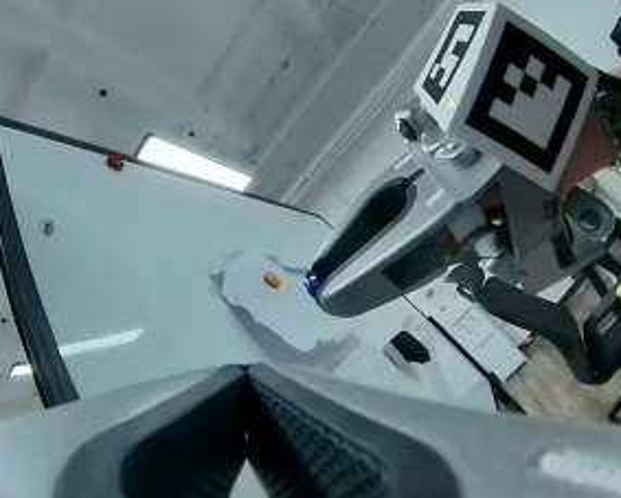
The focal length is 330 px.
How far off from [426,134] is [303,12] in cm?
376.5

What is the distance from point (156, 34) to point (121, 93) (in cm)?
58.8

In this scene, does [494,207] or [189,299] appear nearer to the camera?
[494,207]

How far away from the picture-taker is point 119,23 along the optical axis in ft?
5.95

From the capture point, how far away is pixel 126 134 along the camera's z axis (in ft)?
8.47

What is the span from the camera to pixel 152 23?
2010 mm

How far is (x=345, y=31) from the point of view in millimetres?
3647

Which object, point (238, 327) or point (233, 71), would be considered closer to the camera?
point (238, 327)

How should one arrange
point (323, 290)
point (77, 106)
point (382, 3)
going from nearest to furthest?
point (323, 290) < point (77, 106) < point (382, 3)

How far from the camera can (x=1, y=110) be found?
1.56 m

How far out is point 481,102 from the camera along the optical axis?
13.4cm

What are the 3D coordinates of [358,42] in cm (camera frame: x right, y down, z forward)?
(66.4, -239.5, 350.7)

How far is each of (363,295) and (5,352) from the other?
4.76 m

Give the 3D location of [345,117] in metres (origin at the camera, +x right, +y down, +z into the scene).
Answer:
(0.475, -1.604, 3.932)

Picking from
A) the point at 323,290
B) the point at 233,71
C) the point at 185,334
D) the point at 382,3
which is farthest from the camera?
the point at 382,3

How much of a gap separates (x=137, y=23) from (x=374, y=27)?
2.77m

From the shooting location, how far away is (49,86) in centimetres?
173.5

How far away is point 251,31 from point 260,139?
4.655 feet

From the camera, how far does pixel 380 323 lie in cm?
77.4

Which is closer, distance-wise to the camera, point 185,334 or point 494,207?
point 494,207

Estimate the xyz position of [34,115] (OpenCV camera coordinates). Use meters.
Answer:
(-2.040, -0.963, 1.785)

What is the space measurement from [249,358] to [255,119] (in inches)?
148.43

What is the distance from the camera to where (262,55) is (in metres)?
3.10
